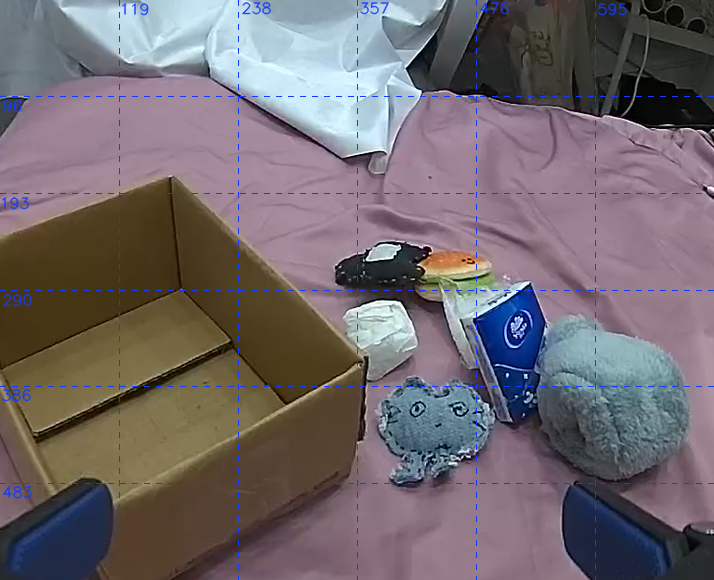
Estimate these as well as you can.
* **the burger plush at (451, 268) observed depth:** 470mm.
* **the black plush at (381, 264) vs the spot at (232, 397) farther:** The black plush at (381, 264).
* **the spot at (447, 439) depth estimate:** 378mm.
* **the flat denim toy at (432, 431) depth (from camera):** 380mm.
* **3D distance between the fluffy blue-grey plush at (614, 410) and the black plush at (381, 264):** 196mm.
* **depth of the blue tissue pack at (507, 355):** 397mm.
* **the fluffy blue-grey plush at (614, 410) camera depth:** 339mm.
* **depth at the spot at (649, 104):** 1169mm.
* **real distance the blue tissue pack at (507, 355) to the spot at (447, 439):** 61mm.
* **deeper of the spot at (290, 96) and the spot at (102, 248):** The spot at (290, 96).
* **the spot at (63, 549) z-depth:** 107mm.
